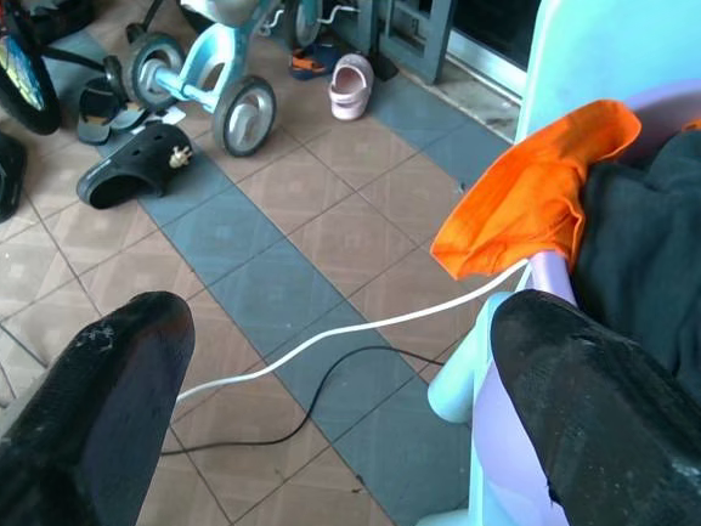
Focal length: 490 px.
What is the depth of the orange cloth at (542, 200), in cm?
27.0
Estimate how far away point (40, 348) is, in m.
0.936
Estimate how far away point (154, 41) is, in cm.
110.5
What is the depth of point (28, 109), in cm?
102.9
